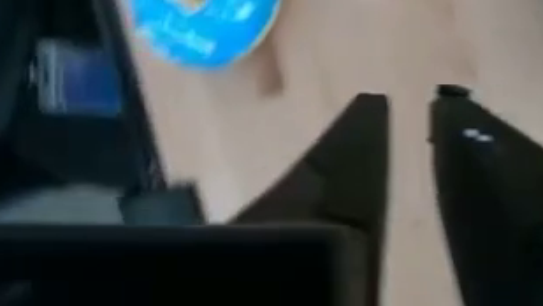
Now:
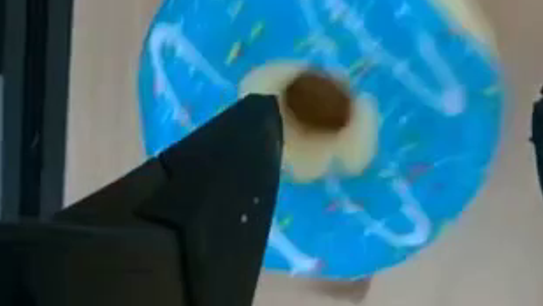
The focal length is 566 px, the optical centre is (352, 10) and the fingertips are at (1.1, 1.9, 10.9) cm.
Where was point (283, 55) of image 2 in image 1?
out of view
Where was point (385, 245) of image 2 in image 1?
[235, 23]
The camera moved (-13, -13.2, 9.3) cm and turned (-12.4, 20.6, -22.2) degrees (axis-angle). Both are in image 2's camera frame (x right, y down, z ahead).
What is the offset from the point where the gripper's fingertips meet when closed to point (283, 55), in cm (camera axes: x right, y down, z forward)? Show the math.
Same point in image 1: out of view, so can't triangulate
Depth ≈ 11.1 cm
Right of the camera = (x - centre x) × depth / focal length = (283 - 352) × 11.1 / 566 = -1.4 cm
Down from the camera = (y - centre y) × depth / focal length = (55 - 10) × 11.1 / 566 = 0.9 cm
Offset = (right, down, depth) - fingertips = (-1.4, 0.9, 11.1) - (1.1, 1.9, 10.9) = (-2.5, -1.0, 0.2) cm
Is that point where the fingertips would close? maybe
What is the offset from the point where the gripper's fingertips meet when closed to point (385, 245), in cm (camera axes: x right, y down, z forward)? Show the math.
Same point in image 1: (235, 23)
Lens distortion: small
Without the rotation = (235, 23) rotated by (12.4, -20.6, 22.2) degrees = (23, -206)
Shift in y = -206 - 245 = -451 px
Pixels from centre = -206 - 10 = -216 px
Depth = (focal length × move down - pixels from centre × move ahead) / shift = (566 × (-13.2) - (-216) × 9.3) / (-451) = (-7471.2 - (-2008.8)) / (-451) = -5462.4 / (-451) = 12.1 cm
Right of the camera = (x - centre x) × depth / focal length = (385 - 352) × 12.1 / 566 = 0.7 cm
Down from the camera = (y - centre y) × depth / focal length = (245 - 10) × 12.1 / 566 = 5.0 cm
Offset = (right, down, depth) - fingertips = (0.7, 5.0, 12.1) - (1.1, 1.9, 10.9) = (-0.4, 3.1, 1.2) cm
Is that point where the fingertips would close? no
